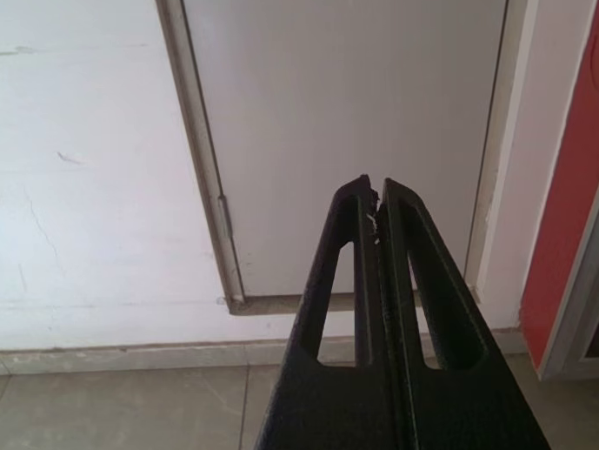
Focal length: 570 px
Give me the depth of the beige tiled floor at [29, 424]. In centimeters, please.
128.8 cm
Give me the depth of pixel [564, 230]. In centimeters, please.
93.7 cm
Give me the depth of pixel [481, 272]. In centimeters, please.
117.5 cm
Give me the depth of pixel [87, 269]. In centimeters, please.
117.6 cm
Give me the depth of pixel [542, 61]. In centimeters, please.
84.8 cm
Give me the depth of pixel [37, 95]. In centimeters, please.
91.9 cm
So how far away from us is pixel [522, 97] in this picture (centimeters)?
89.0 cm
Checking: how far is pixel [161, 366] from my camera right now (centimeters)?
135.0 cm
